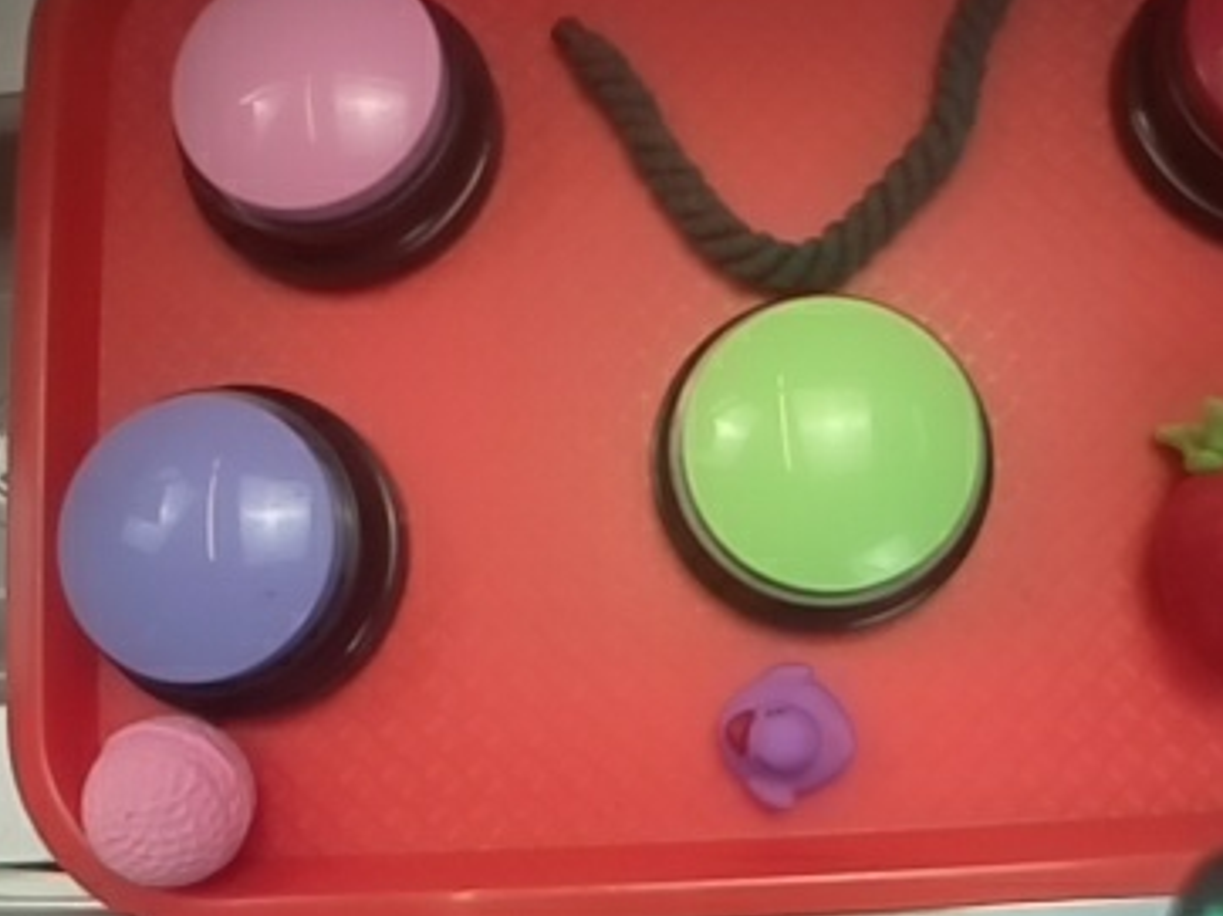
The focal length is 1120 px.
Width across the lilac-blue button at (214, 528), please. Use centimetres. Probably around 8.2 centimetres.
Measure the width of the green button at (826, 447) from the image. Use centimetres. I'd say 7.6 centimetres.
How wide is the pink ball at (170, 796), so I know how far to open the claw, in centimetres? I'd put it at 4.2 centimetres.
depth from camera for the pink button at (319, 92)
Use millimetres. That's 278 millimetres.
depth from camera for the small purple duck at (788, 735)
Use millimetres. Roughly 285 millimetres.
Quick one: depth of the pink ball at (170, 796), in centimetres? Approximately 27.1 centimetres.
